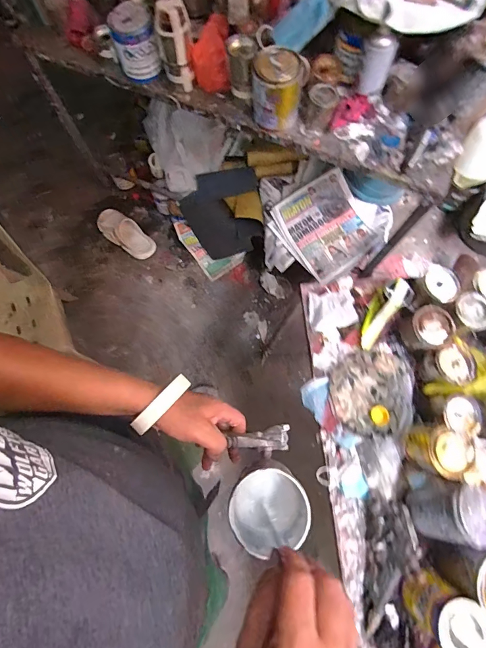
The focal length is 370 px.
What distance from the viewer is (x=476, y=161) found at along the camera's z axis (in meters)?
1.41

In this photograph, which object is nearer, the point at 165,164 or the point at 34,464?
the point at 34,464

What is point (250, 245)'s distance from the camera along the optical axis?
146.3 centimetres

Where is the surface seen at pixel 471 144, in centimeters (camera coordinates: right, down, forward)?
(86.9, -69.2, 139.5)

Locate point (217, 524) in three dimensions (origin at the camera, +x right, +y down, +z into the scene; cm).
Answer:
(-9.2, 69.4, 136.8)

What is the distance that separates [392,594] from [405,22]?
1043 mm

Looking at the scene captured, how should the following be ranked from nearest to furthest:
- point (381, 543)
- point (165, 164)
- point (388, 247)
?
1. point (381, 543)
2. point (388, 247)
3. point (165, 164)

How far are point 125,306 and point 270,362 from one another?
63.0cm

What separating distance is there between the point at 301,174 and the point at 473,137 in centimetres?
67.7

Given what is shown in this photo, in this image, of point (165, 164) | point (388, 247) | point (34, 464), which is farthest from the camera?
point (165, 164)

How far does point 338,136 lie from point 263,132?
0.597 ft

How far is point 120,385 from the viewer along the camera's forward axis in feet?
1.40

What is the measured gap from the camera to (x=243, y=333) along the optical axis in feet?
4.95

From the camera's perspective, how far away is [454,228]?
1.57 meters

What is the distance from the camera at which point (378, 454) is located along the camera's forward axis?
704 mm

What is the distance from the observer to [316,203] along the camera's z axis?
4.288ft

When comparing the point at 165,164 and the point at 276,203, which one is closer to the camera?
the point at 276,203

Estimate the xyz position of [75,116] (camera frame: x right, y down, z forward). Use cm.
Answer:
(-83.2, -103.6, 173.2)

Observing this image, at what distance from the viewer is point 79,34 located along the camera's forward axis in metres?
0.90

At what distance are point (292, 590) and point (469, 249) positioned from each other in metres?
1.61

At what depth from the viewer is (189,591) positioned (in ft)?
1.21

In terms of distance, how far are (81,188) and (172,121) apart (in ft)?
1.92

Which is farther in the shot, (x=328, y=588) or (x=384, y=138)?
(x=384, y=138)
